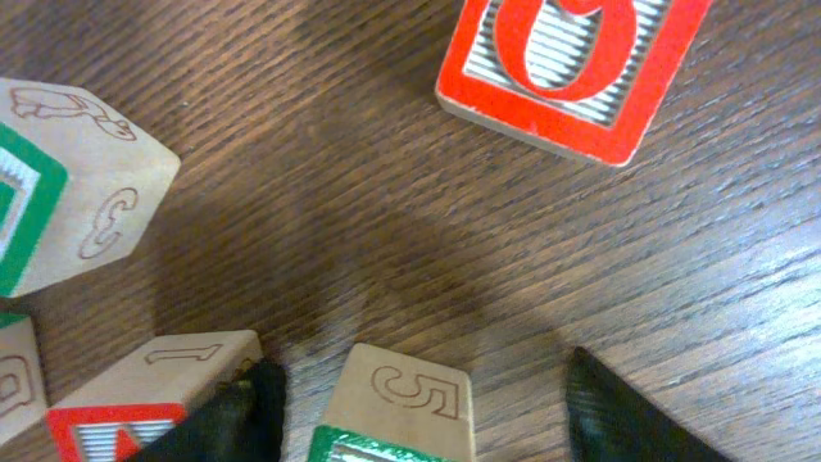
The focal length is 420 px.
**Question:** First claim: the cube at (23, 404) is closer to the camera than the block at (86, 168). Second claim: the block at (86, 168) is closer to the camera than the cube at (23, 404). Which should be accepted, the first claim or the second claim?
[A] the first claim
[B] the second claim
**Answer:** [B] the second claim

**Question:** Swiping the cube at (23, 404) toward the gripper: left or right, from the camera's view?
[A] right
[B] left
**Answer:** [A] right

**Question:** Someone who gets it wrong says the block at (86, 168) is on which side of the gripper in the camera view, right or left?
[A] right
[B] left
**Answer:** [A] right

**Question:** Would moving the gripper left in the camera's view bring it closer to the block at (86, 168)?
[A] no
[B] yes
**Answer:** [B] yes

